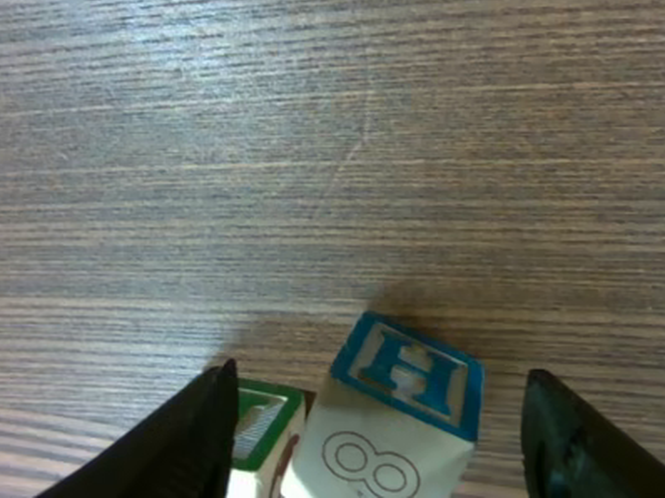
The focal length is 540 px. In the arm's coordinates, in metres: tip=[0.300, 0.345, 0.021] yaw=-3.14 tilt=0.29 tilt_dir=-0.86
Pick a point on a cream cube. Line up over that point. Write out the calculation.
Cream cube: at (390, 437)
Where the gripper would land: (386, 370)
Offset right in the picture ≈ 0.002 m
Offset up in the picture ≈ -0.009 m
Picture right, in the arm's axes = (cos(yaw), sin(yaw)) = (cos(-3.14), sin(-3.14)) = (-1.000, -0.002)
Picture up, in the arm's axes = (-sin(yaw), cos(yaw)) = (0.002, -1.000)
Move = offset right × picture right + offset up × picture up = 0.002 × (-1.000, -0.002) + (-0.009) × (0.002, -1.000) = (-0.002, 0.009) m
New position = tip + move = (0.300, 0.345) + (-0.002, 0.009) = (0.298, 0.354) m
Length of the move = √((-0.002)² + 0.009²) = 0.009 m
Lined up before the move (within 0.02 m)? 0.009 < 0.02, so yes
